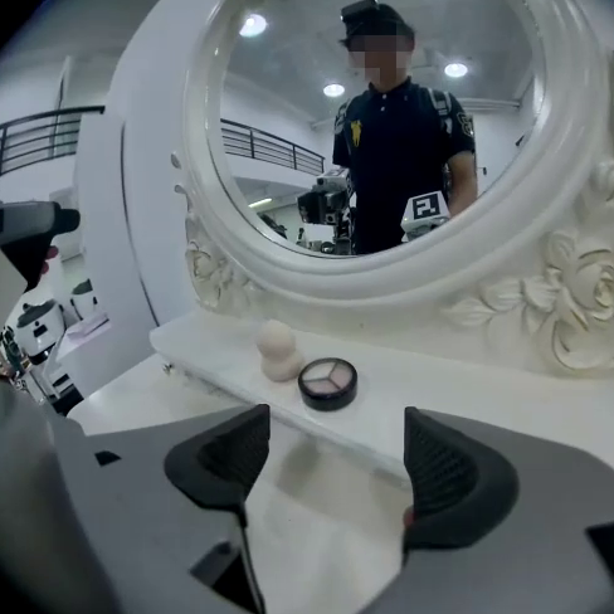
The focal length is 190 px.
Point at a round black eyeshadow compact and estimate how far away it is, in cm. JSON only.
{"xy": [330, 383], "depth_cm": 15.0}
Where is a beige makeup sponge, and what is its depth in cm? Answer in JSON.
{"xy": [277, 350], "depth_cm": 16.5}
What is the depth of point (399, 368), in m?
0.18
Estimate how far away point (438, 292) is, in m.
0.15
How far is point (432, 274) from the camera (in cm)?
14.2
